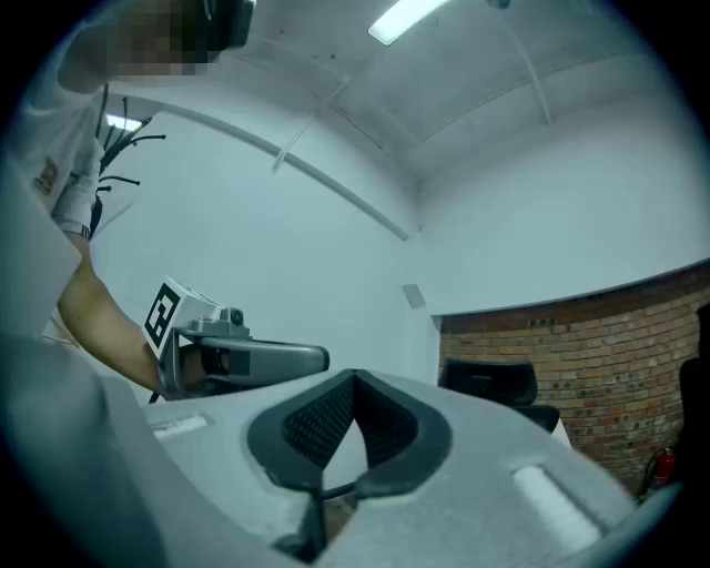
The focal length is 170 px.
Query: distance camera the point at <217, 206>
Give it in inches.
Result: 27.2 in
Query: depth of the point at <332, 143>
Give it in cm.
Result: 121.1 cm
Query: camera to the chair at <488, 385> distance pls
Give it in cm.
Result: 40.6 cm
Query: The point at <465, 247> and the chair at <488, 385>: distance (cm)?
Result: 127.1 cm
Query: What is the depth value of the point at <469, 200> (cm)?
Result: 140.6 cm
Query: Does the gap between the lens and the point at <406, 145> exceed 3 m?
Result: nope
